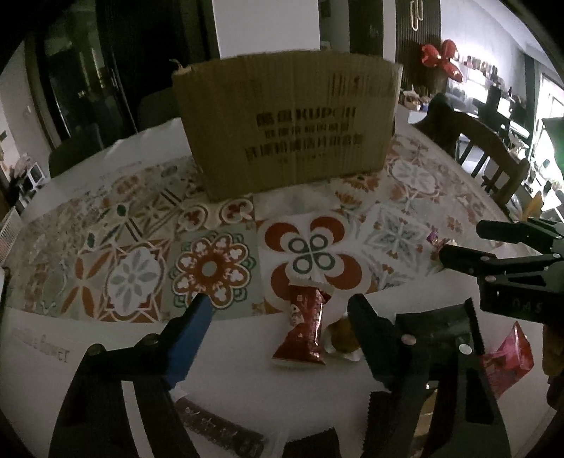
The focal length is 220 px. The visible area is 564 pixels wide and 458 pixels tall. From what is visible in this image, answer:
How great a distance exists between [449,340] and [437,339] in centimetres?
1.3

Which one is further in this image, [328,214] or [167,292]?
[328,214]

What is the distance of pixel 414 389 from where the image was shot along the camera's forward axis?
0.148 ft

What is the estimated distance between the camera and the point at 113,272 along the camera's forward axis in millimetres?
187

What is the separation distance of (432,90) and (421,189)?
2.610 m

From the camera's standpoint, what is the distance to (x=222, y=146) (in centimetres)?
18.7

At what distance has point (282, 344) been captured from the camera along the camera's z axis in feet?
0.418

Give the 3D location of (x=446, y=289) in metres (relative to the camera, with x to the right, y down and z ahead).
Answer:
(0.150, 0.045, 0.149)

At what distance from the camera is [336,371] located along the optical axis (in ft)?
0.402

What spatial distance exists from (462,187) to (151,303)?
42.6 cm

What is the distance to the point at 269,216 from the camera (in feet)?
0.720

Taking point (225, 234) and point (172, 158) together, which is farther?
point (172, 158)

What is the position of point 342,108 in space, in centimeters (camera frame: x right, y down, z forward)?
(6.2, -12.9, 17.9)

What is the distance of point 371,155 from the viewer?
0.234 metres

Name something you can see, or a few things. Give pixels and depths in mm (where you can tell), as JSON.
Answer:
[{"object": "pink-red packet", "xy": [508, 359]}, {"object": "dark snack bar", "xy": [219, 429]}, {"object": "red snack packet", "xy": [304, 327], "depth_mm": 129}, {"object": "brown cardboard box", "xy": [285, 123], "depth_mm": 183}, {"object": "round orange sweet", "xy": [343, 338], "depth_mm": 129}, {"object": "black packet", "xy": [437, 327], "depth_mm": 119}]

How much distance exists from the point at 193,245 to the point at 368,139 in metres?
0.222

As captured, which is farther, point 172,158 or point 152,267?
point 172,158

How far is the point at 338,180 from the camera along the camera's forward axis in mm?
250
